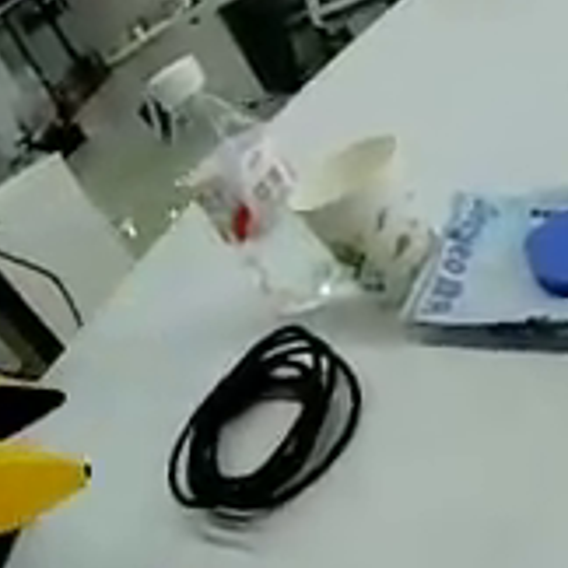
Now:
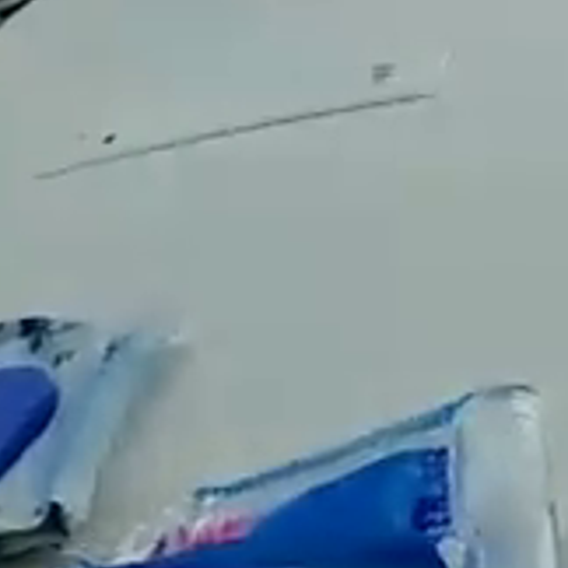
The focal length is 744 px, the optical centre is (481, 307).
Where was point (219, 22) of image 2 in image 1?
out of view
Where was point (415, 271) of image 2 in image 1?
out of view
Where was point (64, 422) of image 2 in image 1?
out of view
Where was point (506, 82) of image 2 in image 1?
out of view
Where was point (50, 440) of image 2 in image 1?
out of view
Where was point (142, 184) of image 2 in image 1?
out of view
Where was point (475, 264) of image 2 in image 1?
out of view
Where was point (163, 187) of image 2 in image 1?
out of view
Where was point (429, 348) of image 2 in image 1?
out of view
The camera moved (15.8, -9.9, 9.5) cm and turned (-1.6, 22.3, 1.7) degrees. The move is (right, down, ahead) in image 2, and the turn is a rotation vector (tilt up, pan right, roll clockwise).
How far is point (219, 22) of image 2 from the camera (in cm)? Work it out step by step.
In image 1: out of view, so can't triangulate
Estimated depth ≈ 58.2 cm
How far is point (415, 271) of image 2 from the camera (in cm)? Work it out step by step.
In image 1: out of view, so can't triangulate
Estimated depth ≈ 29.4 cm
